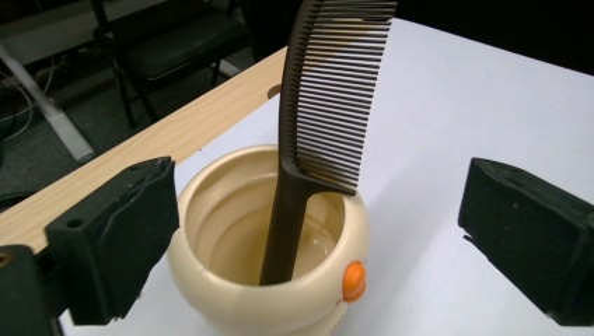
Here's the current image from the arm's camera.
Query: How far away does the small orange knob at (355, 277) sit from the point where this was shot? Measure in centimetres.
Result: 13.2 cm
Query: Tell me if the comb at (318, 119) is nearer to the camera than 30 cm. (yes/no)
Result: yes
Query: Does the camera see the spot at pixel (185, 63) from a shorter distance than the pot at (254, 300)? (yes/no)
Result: no
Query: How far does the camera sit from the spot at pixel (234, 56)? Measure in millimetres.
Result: 1607 mm
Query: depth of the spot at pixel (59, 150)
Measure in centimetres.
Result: 123.9 cm
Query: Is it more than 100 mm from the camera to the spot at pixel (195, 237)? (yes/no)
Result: yes
